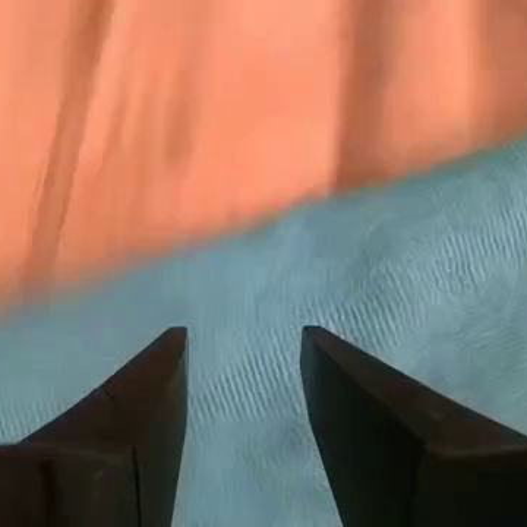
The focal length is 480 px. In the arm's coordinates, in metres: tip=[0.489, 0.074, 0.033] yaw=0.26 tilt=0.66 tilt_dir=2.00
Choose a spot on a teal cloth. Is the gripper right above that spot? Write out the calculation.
Teal cloth: pixel (480, 268)
Spot straight below the gripper: (248, 361)
Offset right in the image ≈ 0.072 m
Offset up in the image ≈ 0.027 m
Image right, in the arm's axes = (cos(yaw), sin(yaw)) = (cos(0.26), sin(0.26)) = (0.966, 0.257)
Image up, in the arm's axes = (-sin(yaw), cos(yaw)) = (-0.257, 0.966)
Move = offset right × image right + offset up × image up = 0.072 × (0.966, 0.257) + 0.027 × (-0.257, 0.966) = (0.063, 0.045) m
New position = tip + move = (0.489, 0.074) + (0.063, 0.045) = (0.552, 0.119) m
Distance to move = √(0.063² + 0.045²) = 0.077 m
Lined up (within 0.02 m)? 0.077 ≥ 0.02, so no
